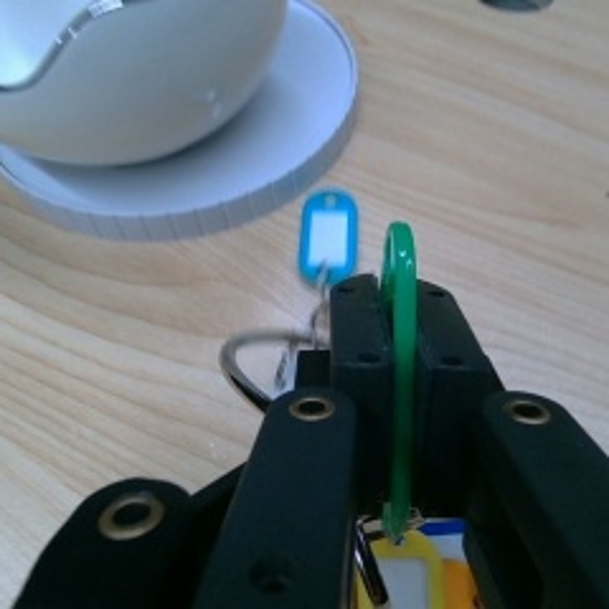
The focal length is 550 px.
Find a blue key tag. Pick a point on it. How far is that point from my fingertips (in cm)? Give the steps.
Where the fingertips would meet: at (385, 336), depth ≈ 11.2 cm
Blue key tag: at (328, 239), depth ≈ 20.4 cm
Forward = object depth - fingertip depth = 20.4 - 11.2 = 9.2 cm
Right of the fingertips ≈ -1.4 cm
Down from the fingertips ≈ -3.0 cm
Total distance = √(forward² + right² + down²) = √(9.2² + (-1.4)² + (-3.0)²) = 9.8 cm
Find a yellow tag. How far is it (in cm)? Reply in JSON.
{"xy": [402, 572], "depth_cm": 15.7}
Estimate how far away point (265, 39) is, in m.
0.187
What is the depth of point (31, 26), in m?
0.230
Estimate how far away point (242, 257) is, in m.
0.214
